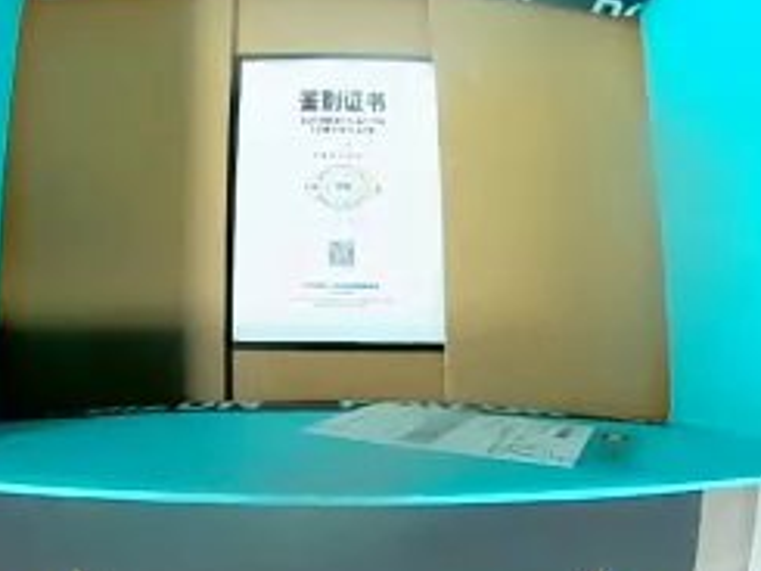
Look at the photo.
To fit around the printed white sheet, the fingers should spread 11 cm.
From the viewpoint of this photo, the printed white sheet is 35 cm away.
